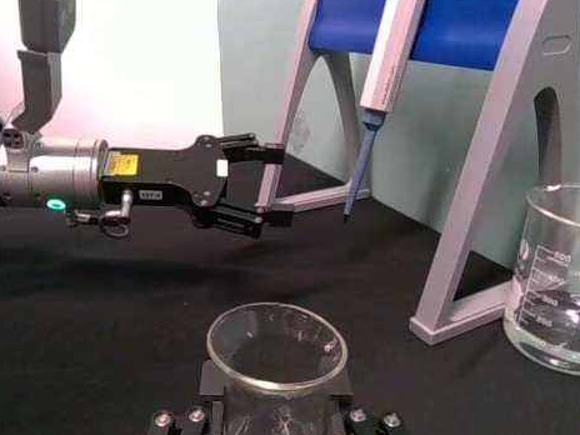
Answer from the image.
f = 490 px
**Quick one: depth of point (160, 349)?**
Point (160, 349) sits about 37.7 cm away.

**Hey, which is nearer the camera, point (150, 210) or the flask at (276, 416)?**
The flask at (276, 416) is in front.

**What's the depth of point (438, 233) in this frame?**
Roughly 58.4 cm from the viewpoint.

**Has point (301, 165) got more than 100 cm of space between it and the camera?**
no

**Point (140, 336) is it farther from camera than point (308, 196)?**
no

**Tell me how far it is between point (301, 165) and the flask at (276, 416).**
69.1 cm

